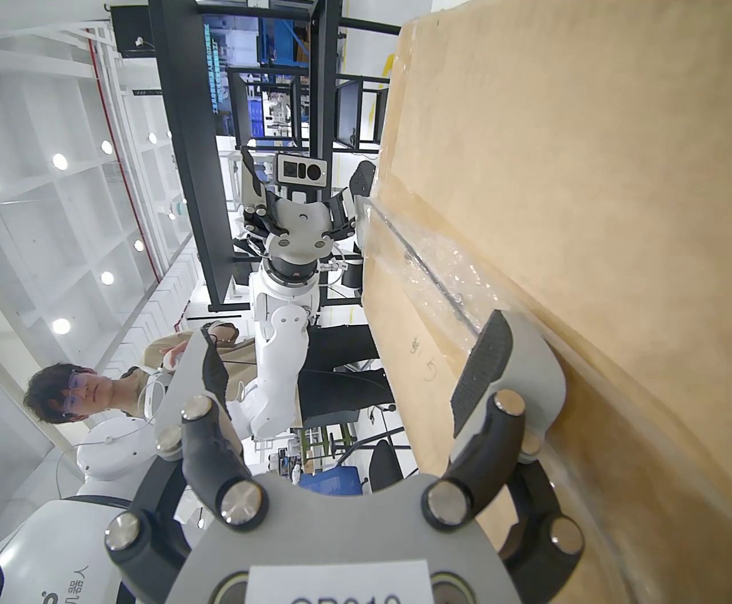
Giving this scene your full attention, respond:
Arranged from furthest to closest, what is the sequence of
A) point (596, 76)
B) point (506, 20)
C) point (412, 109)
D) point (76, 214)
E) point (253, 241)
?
point (76, 214) → point (253, 241) → point (412, 109) → point (506, 20) → point (596, 76)

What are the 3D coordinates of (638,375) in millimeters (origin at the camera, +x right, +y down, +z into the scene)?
(67, 18, 63)

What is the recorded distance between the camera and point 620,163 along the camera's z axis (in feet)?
0.203

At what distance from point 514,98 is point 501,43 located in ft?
0.080

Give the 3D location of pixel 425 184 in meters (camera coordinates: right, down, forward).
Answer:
(0.035, -0.063, 0.150)

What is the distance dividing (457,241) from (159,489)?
0.433 ft

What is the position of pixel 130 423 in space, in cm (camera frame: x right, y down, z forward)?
(-40.0, 21.3, 46.3)

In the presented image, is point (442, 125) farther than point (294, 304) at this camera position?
No

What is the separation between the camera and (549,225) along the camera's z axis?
82 mm

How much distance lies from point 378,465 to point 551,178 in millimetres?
1320

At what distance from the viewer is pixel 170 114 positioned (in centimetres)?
54.1

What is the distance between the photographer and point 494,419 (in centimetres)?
6.9

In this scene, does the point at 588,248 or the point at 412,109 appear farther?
the point at 412,109

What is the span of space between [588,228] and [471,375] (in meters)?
0.053

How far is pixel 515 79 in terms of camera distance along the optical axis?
8.9 cm

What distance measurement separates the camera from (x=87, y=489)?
375 mm

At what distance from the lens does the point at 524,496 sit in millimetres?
71

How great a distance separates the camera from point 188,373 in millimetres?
89

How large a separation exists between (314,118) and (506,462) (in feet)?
3.156

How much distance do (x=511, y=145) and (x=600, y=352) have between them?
2.77 inches

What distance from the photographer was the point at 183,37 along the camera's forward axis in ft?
1.813

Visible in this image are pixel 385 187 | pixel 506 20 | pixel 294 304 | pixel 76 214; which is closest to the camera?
pixel 506 20

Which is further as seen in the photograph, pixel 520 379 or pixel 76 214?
pixel 76 214
